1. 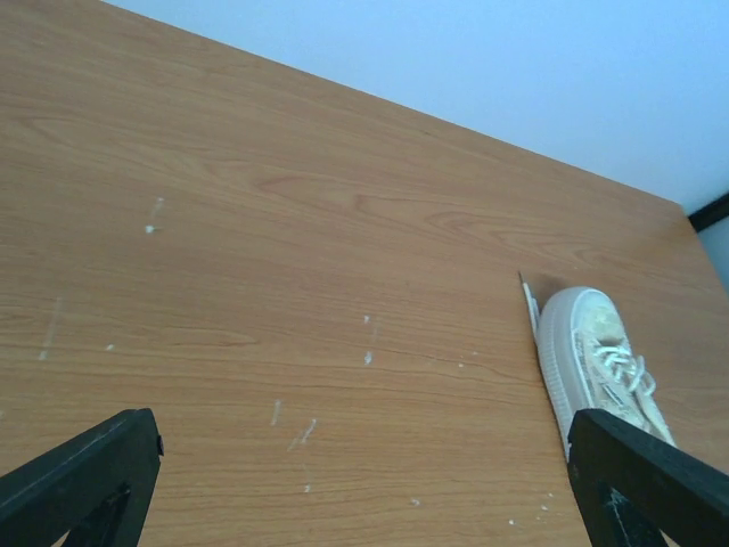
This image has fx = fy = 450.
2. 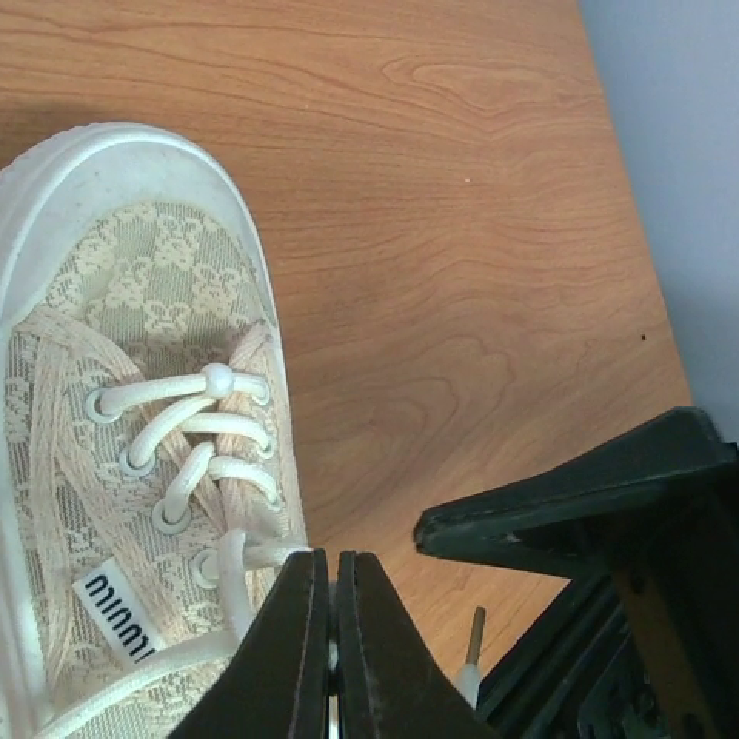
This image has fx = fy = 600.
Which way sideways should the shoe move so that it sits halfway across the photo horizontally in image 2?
right

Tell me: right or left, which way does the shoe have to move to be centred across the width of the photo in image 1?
left

